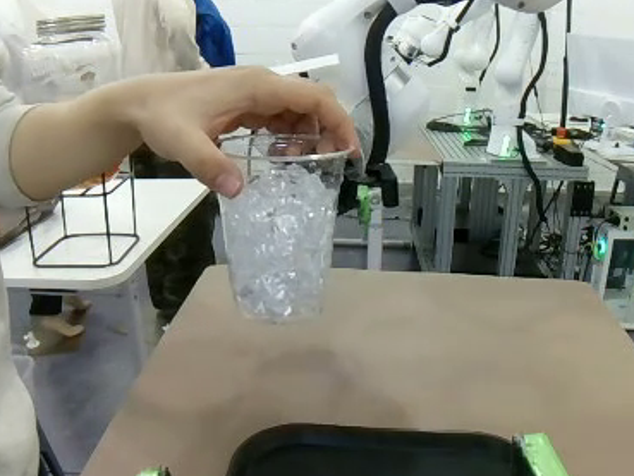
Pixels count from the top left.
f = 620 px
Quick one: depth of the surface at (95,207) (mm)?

1154 millimeters

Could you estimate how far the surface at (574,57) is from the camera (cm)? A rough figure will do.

236 centimeters

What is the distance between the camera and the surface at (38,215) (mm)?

1106 millimeters

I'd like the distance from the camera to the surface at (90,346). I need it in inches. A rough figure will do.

88 inches

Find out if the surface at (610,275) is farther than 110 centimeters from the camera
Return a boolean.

true

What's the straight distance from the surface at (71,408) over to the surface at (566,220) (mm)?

2034 millimeters

